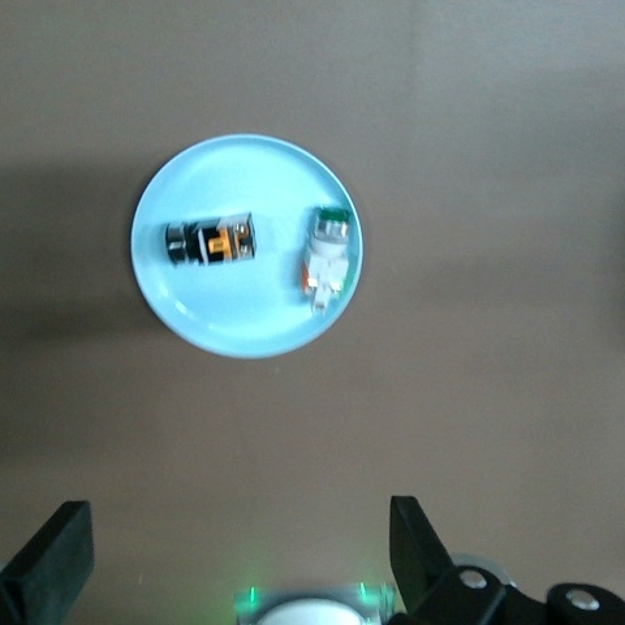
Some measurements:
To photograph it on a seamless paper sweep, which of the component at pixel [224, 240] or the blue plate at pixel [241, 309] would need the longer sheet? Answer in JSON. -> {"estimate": "the blue plate"}
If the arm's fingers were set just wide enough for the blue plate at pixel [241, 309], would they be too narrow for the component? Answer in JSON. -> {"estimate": "no"}
